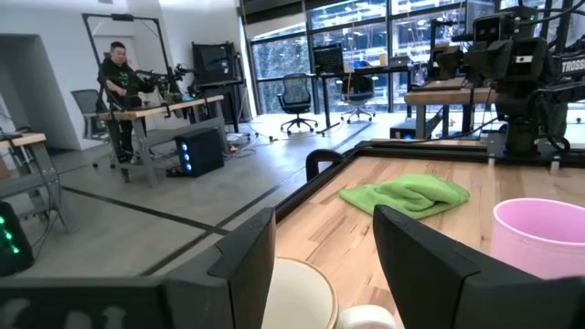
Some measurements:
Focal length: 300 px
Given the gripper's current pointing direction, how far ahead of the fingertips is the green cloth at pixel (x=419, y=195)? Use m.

0.326 m

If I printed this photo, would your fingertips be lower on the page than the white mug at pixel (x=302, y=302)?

nope

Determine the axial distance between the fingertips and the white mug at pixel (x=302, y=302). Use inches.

1.9 in

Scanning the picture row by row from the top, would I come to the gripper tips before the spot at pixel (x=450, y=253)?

yep

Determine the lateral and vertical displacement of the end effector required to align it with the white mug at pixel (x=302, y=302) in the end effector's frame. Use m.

left by 0.006 m and down by 0.086 m

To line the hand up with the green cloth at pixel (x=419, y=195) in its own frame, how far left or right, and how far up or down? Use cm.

right by 18.3 cm and down by 14.4 cm

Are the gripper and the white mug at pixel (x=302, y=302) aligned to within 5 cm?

nope

